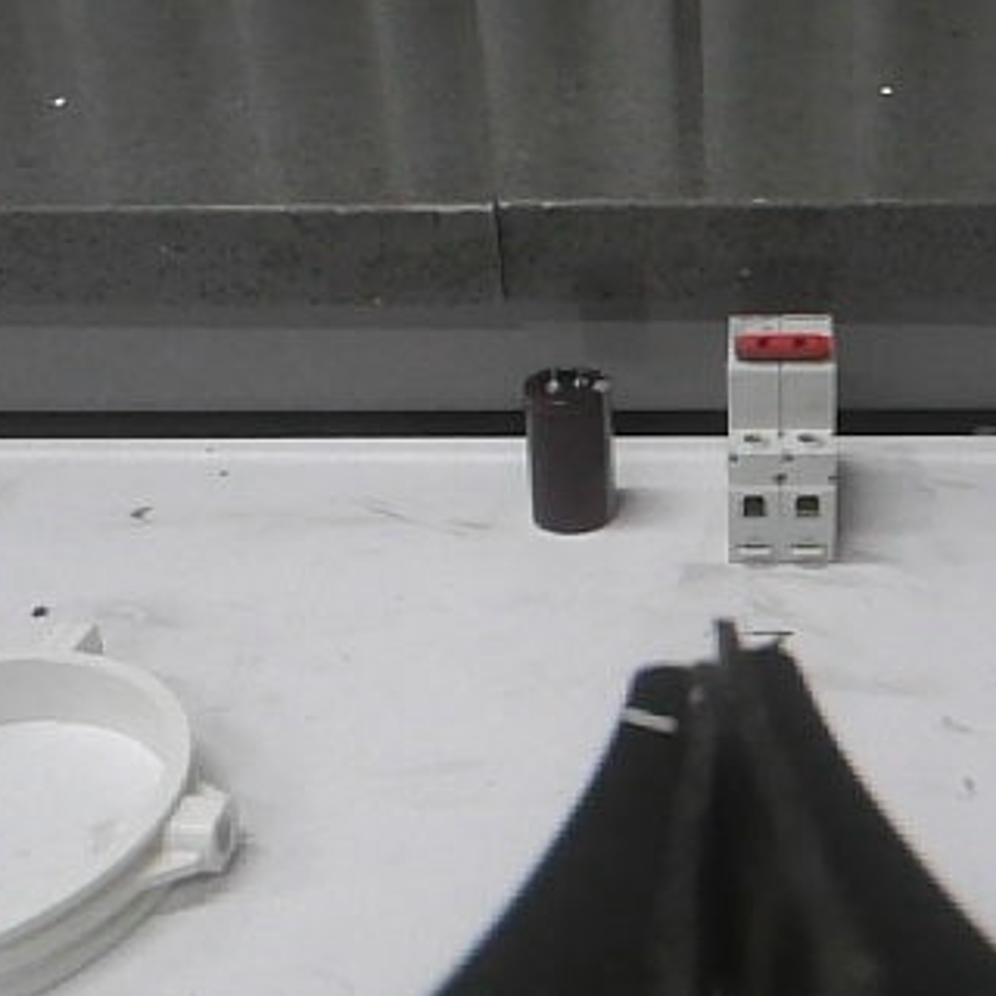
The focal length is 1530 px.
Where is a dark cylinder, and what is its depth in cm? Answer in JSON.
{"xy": [571, 455], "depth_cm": 51.7}
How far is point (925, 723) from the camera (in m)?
0.429
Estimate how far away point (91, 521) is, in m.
0.547
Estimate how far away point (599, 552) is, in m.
0.518
